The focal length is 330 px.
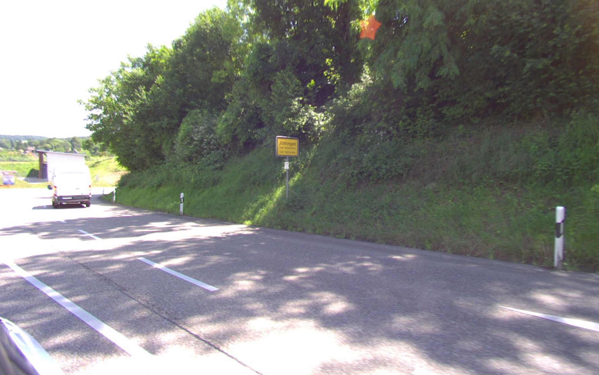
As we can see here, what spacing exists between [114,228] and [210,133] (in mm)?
11983

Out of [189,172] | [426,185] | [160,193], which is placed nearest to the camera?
[426,185]

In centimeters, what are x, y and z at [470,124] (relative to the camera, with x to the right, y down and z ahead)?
(525, -188, 1027)

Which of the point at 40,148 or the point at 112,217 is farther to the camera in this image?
the point at 40,148

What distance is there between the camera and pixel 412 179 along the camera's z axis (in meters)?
9.73

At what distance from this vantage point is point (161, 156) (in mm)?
29433

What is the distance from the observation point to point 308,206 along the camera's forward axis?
11472 mm

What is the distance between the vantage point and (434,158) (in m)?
9.70

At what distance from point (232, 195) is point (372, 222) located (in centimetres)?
778

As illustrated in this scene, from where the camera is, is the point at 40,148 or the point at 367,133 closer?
the point at 367,133

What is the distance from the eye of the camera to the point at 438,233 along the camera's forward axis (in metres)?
7.64

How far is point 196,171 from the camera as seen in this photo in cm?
2106

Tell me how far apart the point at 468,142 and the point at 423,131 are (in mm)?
1641

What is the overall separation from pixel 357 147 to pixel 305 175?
92.5 inches

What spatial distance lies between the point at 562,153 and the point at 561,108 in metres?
2.21

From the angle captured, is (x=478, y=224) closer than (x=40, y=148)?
Yes

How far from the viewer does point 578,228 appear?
19.2ft

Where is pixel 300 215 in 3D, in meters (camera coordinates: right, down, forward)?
(0.04, 0.90, 11.18)

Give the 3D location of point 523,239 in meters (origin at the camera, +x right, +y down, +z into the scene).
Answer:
(4.37, 0.99, 6.57)

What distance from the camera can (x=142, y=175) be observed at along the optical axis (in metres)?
28.0

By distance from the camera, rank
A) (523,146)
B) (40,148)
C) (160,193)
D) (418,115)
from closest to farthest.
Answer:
(523,146), (418,115), (160,193), (40,148)

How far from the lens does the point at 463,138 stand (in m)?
9.60

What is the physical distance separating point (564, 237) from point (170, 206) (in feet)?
57.1
